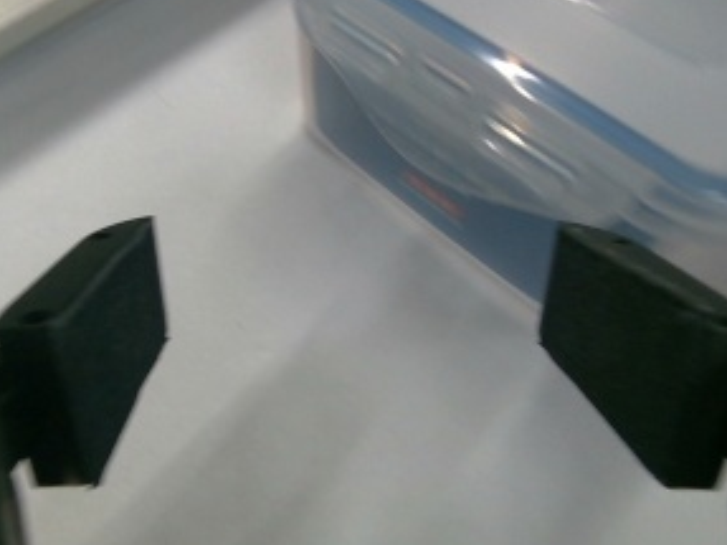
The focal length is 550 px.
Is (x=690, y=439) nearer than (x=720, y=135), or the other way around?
(x=690, y=439)

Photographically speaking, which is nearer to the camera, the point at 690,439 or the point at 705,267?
the point at 690,439

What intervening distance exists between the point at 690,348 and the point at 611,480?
0.070m

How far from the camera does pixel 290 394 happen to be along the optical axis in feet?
0.460

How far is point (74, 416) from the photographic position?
0.070 meters

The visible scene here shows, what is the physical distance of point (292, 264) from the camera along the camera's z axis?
0.519ft

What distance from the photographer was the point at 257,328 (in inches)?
5.82

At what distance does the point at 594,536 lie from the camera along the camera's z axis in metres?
0.130

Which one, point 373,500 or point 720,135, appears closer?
point 373,500

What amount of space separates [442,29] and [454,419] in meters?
0.091

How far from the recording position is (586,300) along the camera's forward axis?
3.96 inches

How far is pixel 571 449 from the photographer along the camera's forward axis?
139 mm

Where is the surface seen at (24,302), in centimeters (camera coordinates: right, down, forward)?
(-4.6, 0.4, 7.1)

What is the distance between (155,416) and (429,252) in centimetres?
8.8

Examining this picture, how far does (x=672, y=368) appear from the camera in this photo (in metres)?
0.084

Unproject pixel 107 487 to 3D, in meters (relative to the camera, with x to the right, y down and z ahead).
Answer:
(-0.061, 0.051, 0.126)

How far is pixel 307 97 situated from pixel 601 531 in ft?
0.478
